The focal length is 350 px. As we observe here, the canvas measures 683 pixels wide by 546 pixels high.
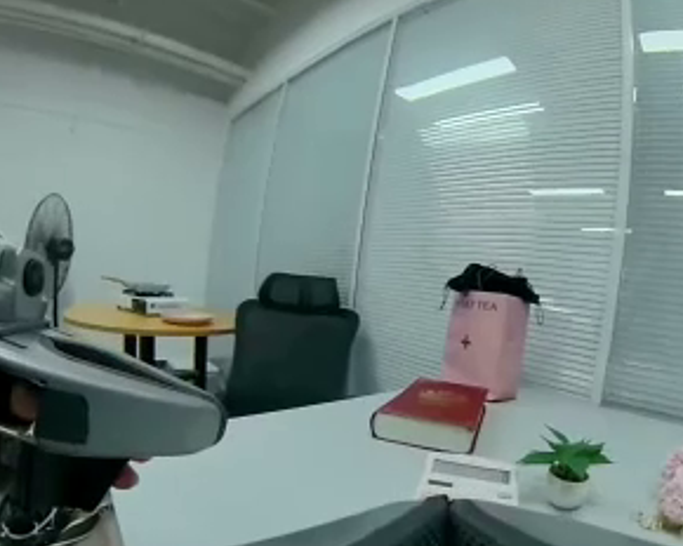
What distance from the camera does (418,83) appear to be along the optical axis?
5.019ft

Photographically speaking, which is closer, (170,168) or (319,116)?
(319,116)

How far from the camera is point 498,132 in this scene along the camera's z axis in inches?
45.81

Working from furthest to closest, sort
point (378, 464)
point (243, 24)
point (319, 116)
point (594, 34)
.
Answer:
point (243, 24)
point (319, 116)
point (594, 34)
point (378, 464)

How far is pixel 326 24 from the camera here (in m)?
2.30

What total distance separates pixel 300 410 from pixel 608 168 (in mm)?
1047

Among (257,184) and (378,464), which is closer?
(378,464)

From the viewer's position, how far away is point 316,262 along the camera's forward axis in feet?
6.39

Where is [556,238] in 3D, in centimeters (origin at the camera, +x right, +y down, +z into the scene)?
(63.6, -12.1, 94.4)

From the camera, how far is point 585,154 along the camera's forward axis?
903 mm

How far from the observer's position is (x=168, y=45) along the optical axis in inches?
116.02

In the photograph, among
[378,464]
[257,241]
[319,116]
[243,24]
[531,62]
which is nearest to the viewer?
[378,464]

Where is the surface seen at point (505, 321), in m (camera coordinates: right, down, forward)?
(0.397, 0.114, 0.803)

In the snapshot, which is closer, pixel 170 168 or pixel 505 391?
pixel 505 391

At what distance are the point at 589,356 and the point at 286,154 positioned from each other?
2183 mm

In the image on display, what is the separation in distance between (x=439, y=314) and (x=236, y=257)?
78.46 inches

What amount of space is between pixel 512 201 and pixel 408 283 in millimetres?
522

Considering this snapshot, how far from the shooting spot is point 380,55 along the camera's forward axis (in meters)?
1.79

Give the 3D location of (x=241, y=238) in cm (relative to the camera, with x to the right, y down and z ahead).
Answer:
(-76.6, -26.4, 283.0)

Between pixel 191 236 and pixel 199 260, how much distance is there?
22.1 centimetres

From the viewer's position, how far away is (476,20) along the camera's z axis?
4.330 feet

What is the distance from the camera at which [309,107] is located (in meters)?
2.28

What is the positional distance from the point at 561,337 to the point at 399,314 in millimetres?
674
